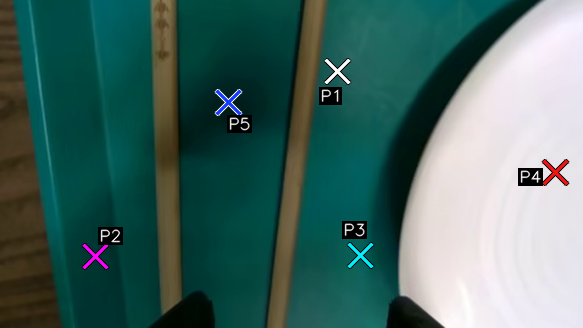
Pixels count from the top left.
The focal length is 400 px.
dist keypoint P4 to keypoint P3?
A straight line from keypoint P4 to keypoint P3 would be 7 cm long.
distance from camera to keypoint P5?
The estimated depth of keypoint P5 from the camera is 13 cm.
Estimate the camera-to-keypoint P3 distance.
Keypoint P3 lies at roughly 14 cm from the camera.
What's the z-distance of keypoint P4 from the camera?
From the lens, keypoint P4 is about 13 cm away.
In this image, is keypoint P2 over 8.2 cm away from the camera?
Yep.
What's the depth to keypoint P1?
The distance between the lens and keypoint P1 is 13 cm.
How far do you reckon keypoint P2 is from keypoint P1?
Keypoint P2 and keypoint P1 sit about 10 cm from each other.
